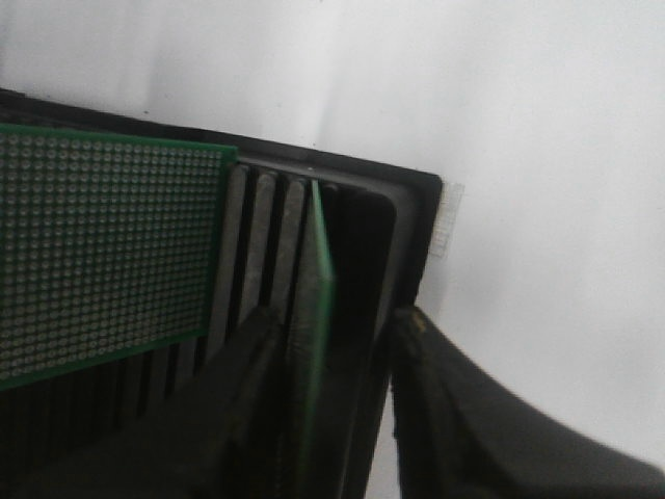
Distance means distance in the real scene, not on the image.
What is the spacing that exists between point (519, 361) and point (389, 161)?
77 millimetres

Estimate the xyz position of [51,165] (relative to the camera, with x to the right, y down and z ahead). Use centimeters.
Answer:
(-6.1, -1.3, 11.1)

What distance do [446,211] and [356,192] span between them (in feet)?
0.135

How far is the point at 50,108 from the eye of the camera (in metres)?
0.199

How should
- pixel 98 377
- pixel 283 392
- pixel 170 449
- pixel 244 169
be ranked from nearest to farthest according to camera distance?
pixel 170 449, pixel 283 392, pixel 244 169, pixel 98 377

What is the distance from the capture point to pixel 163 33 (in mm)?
198

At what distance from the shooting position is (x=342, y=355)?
148mm

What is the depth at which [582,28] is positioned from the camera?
155 millimetres

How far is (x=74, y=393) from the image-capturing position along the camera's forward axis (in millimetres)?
181

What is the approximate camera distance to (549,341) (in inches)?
6.30

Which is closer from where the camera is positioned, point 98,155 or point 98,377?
point 98,155

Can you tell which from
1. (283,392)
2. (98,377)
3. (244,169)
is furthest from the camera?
(98,377)

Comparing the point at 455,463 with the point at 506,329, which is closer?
the point at 455,463

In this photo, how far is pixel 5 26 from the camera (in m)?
0.220

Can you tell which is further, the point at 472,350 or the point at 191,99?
the point at 191,99

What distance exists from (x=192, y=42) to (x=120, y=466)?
0.168m

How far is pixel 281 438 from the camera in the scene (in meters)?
0.101

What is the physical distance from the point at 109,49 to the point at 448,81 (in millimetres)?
134

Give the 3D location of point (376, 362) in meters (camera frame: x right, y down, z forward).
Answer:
(0.013, 0.040, 0.151)

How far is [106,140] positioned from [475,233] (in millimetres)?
111

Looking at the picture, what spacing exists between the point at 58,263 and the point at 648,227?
0.160m

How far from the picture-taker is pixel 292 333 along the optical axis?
0.136m

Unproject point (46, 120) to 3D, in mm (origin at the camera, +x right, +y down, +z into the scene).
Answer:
(-96, -36, 172)
